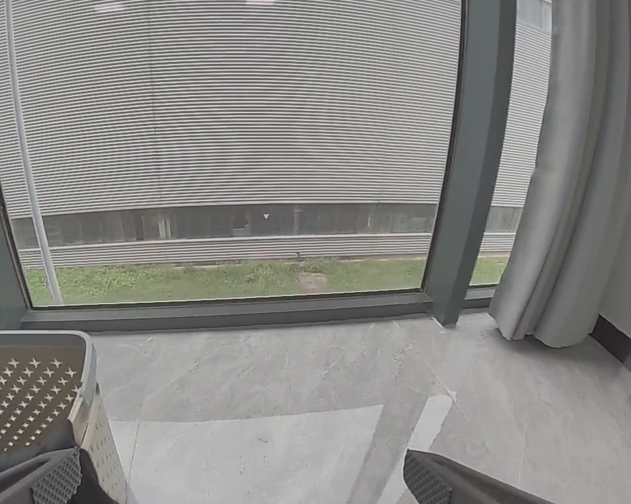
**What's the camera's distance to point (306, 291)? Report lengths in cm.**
121 centimetres

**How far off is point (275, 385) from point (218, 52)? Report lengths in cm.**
89 centimetres

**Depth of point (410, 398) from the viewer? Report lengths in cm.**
88 centimetres

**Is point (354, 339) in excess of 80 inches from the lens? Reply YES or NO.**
NO

